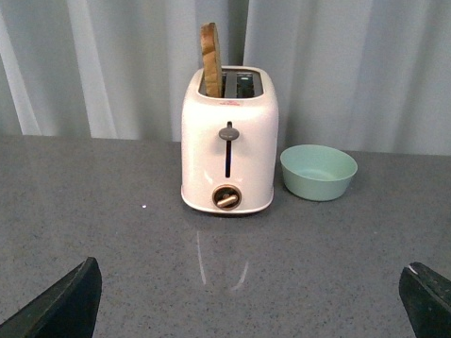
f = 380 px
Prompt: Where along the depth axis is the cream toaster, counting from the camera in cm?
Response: 44.1 cm

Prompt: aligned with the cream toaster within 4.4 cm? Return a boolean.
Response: false

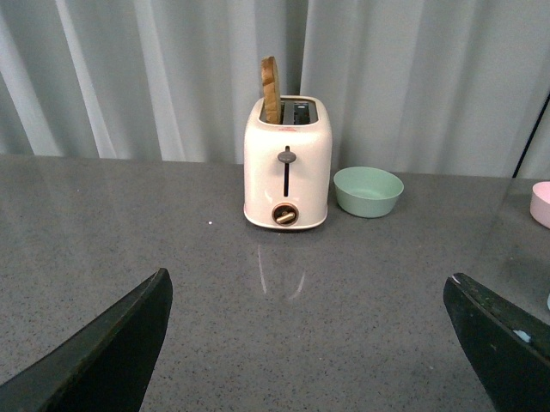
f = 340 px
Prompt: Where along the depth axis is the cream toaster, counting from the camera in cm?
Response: 44.9 cm

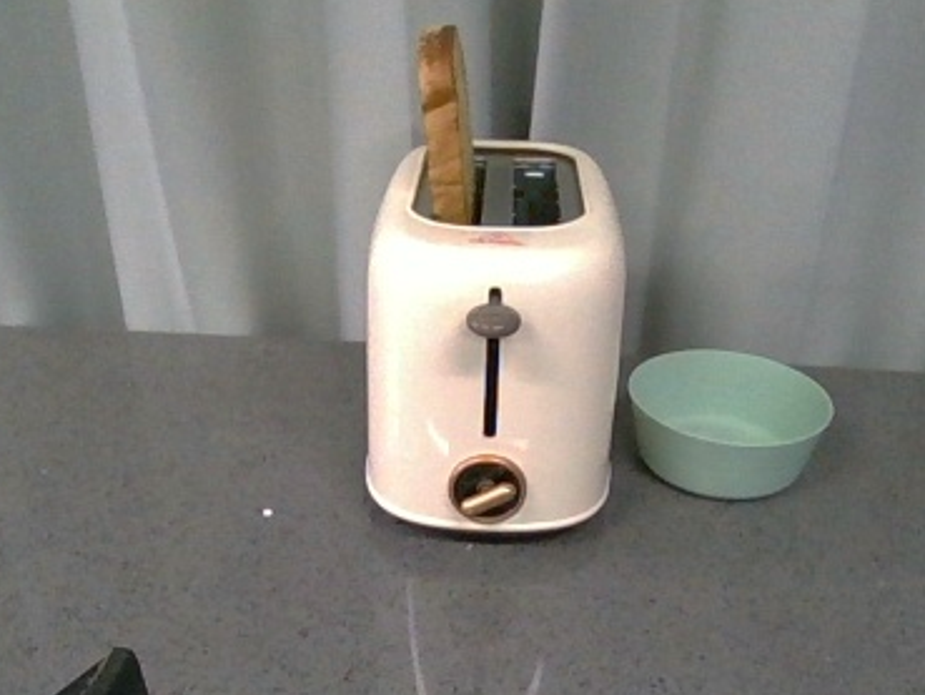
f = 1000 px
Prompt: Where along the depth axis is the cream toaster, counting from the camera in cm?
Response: 44.8 cm

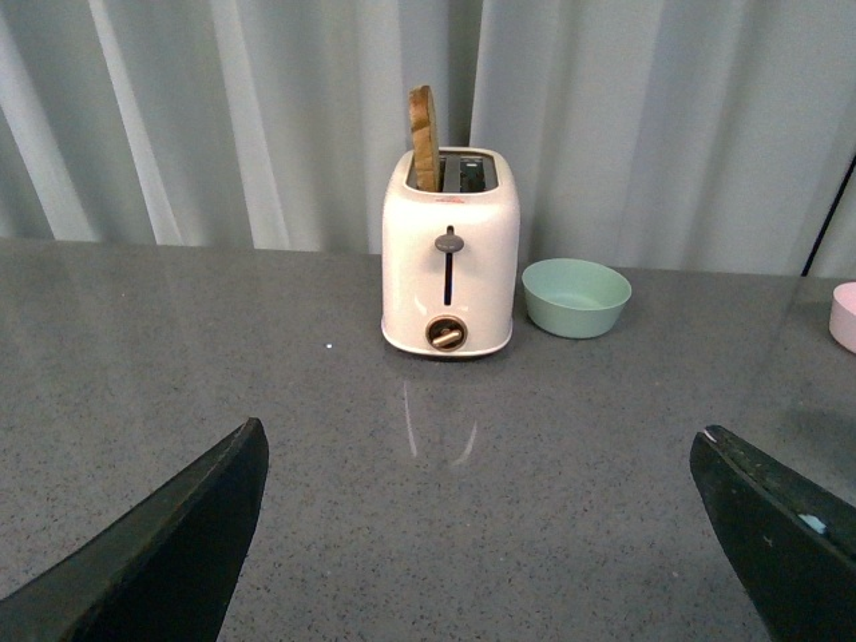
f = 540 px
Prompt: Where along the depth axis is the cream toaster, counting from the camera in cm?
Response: 44.4 cm

